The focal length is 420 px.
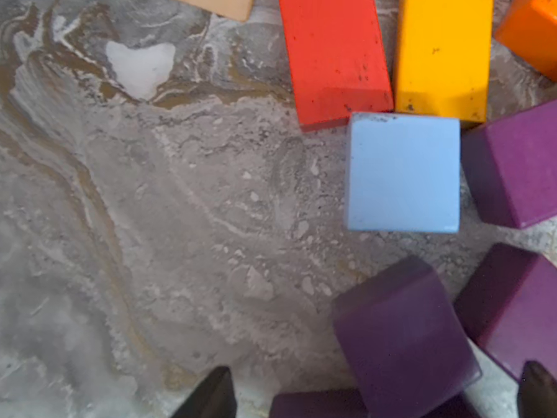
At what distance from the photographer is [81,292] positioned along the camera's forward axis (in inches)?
5.85

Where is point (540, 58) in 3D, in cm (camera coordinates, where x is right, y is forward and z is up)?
(8.7, 12.0, 4.7)

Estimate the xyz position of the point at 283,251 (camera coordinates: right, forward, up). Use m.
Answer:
(0.003, 0.141, -0.012)

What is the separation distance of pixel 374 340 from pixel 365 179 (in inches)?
1.52

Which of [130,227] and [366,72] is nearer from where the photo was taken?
[366,72]

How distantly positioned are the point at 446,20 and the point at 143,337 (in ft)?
0.430

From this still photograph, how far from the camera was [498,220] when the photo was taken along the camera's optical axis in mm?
117

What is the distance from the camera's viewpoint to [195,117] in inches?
5.64

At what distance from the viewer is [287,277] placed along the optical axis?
0.141m

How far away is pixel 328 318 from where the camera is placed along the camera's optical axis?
140mm

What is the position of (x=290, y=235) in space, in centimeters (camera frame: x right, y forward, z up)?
(0.5, 14.1, -0.7)

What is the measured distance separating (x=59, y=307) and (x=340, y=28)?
0.115m

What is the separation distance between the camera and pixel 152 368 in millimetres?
147

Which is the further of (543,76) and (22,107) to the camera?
(22,107)

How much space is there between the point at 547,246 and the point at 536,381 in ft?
0.214

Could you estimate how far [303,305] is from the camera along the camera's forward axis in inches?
5.55

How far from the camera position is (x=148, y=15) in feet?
0.473

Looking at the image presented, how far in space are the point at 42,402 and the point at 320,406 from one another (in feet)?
0.267

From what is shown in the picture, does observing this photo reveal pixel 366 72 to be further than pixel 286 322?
No

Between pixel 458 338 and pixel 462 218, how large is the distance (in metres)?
0.042

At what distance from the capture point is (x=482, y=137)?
10.8 cm
